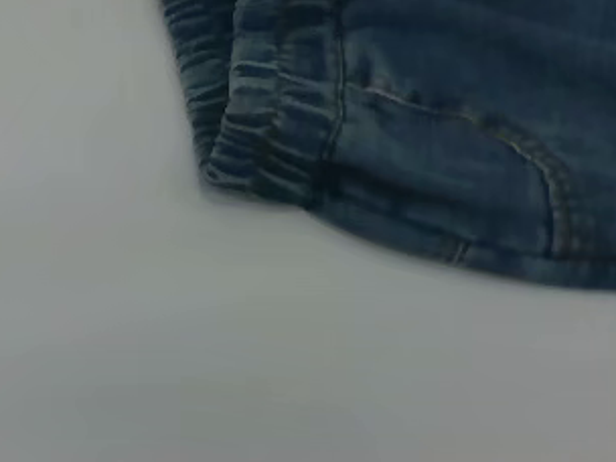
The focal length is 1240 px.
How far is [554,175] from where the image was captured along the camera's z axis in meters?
0.458

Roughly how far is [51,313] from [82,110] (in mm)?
96

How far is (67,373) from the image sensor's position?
0.421m

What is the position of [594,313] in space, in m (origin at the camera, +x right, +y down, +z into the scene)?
(0.100, 0.029, 0.447)

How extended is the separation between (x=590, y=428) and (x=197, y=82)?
7.57 inches

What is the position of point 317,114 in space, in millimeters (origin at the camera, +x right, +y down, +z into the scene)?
(3, -42, 450)

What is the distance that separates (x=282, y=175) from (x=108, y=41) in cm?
11.6

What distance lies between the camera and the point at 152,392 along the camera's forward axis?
41.8cm

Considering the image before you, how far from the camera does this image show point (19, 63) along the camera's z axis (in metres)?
0.505

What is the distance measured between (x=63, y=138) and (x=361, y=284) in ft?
0.433

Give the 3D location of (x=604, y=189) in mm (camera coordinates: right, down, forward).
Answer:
(105, -14, 459)

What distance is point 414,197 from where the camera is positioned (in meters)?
0.455

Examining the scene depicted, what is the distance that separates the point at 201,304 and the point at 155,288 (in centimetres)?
1.8

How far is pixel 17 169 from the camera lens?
473 mm

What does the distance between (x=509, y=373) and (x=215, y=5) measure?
18.0 centimetres

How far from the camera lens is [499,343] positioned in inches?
17.22

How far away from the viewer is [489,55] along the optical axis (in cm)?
47.9

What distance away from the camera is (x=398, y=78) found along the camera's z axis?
467 mm
